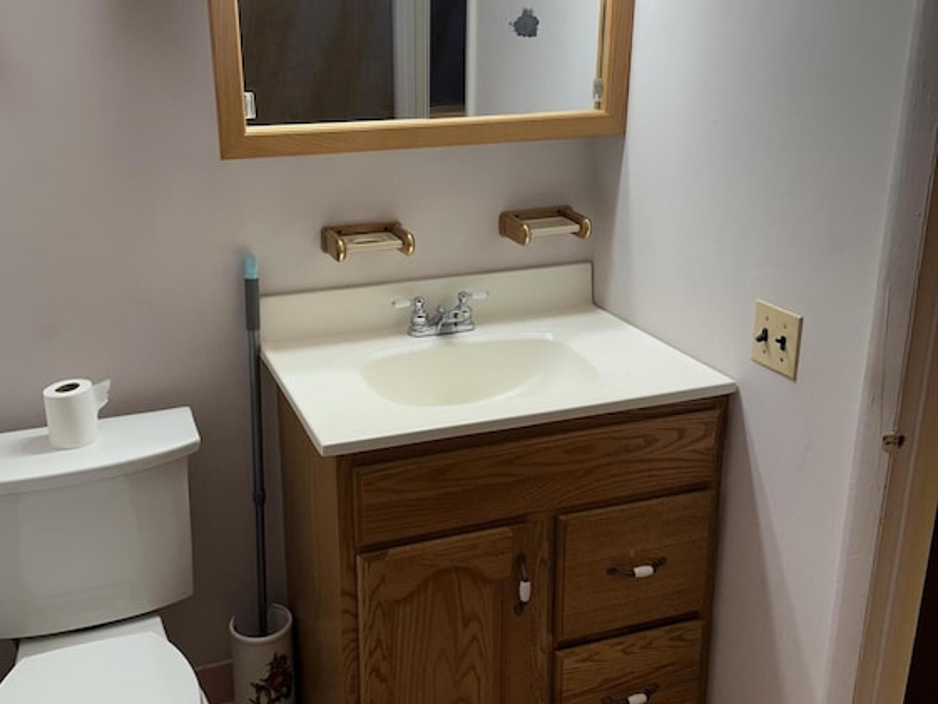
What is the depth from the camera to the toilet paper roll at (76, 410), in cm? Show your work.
Edge pixels: (74, 379), (74, 449)
Actual size across the line of sight ≈ 12.9 cm
Size in the image = 449 - 379 = 70 px
Focal length ≈ 980 px
Depth = focal length * actual size / size in the image = 980 * 12.9 / 70 = 180.6 cm
